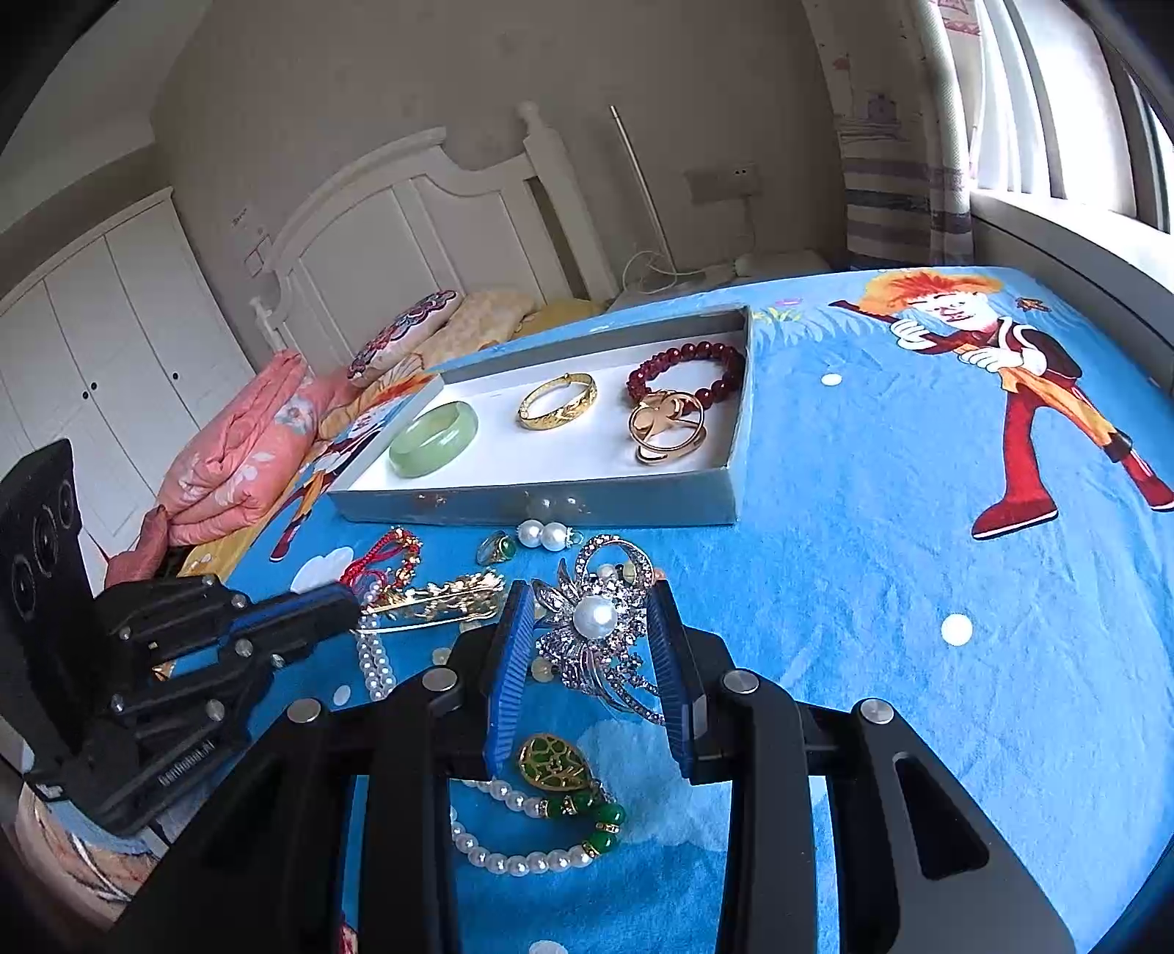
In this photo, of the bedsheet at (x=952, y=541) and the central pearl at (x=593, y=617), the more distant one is the bedsheet.
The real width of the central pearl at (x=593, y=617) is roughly 11 mm.
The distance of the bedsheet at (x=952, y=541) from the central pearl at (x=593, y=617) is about 143 mm.
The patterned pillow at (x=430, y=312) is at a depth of 1026 mm.
